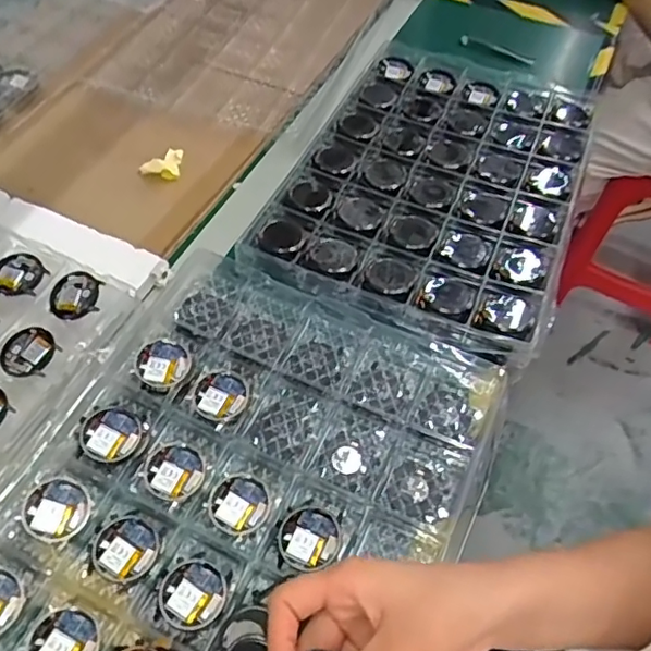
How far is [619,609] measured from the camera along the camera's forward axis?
360 mm

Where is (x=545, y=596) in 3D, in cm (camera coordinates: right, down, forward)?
(12.1, 14.8, 33.8)

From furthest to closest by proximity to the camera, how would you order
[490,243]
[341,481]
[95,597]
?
[490,243], [341,481], [95,597]

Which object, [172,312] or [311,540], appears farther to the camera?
[172,312]

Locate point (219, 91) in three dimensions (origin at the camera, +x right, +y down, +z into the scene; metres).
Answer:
(-0.138, -0.304, 0.803)

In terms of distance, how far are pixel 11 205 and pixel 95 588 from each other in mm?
411

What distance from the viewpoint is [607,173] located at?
1230mm

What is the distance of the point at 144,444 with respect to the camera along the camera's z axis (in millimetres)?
485

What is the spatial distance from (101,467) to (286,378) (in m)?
0.16

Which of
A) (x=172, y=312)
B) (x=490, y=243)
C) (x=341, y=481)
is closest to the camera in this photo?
(x=341, y=481)

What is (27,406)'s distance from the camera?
1.570 feet

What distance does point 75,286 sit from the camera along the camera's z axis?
53.4 cm

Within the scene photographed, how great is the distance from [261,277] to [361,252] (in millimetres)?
116

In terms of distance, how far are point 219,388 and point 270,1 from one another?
766 mm

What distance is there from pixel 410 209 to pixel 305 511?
0.35 metres

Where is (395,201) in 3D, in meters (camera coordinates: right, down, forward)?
(0.076, -0.133, 0.667)

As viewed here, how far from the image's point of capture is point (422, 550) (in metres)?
0.45

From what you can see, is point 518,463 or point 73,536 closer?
point 73,536

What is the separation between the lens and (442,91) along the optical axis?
0.81 metres

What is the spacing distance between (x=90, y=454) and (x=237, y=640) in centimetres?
17.8

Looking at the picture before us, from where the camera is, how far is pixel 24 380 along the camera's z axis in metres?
0.49

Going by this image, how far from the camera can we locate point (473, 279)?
1.998 ft

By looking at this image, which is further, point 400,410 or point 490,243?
point 490,243
